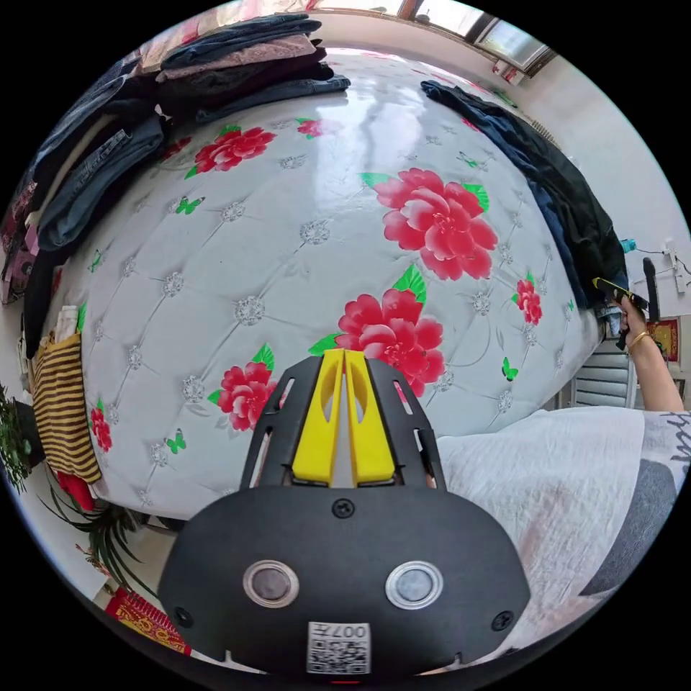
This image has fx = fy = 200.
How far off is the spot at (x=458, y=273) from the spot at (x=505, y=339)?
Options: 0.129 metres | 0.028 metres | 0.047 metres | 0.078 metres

0.129 metres

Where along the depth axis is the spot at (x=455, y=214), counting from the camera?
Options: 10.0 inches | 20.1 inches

10.0 inches

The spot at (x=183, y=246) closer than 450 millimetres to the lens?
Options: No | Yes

Yes

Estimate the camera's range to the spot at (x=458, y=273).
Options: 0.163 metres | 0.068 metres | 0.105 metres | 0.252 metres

0.252 metres

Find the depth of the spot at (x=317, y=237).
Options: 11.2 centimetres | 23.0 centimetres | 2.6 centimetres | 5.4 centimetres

23.0 centimetres

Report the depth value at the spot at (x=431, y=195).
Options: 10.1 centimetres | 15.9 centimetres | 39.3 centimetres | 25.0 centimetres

25.0 centimetres

